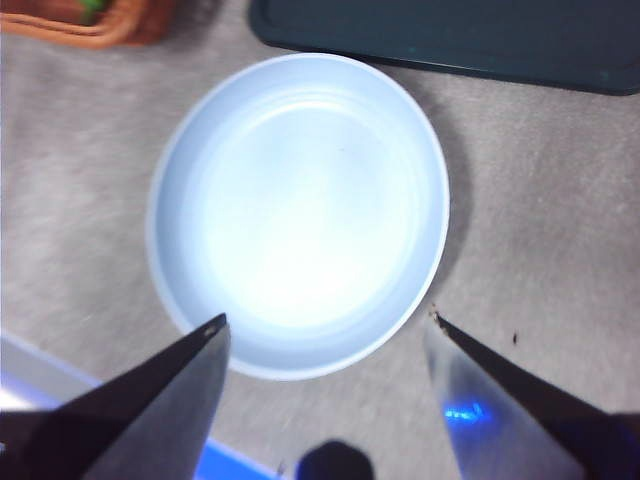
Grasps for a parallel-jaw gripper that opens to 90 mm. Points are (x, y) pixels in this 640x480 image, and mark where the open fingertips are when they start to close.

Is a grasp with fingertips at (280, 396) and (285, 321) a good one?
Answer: Yes

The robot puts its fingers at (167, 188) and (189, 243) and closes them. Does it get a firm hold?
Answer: No

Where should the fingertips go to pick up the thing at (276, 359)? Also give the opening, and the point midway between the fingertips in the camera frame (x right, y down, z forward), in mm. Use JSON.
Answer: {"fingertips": [[324, 48], [324, 113]], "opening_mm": 45, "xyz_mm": [-2, -105, 301]}

